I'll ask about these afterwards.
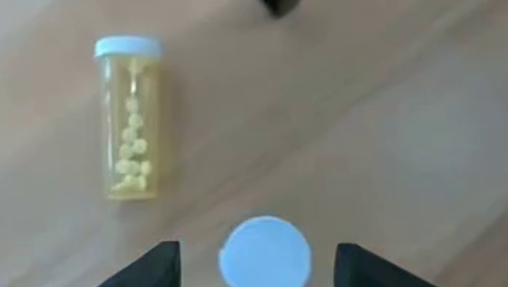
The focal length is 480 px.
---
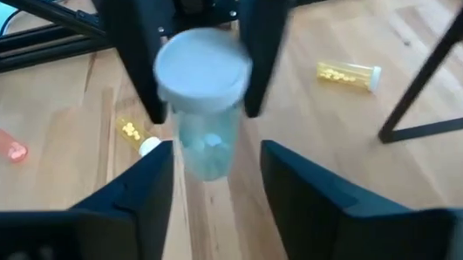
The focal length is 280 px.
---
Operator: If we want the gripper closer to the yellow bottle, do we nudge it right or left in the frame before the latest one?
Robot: left
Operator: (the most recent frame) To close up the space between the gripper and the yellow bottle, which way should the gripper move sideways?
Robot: right
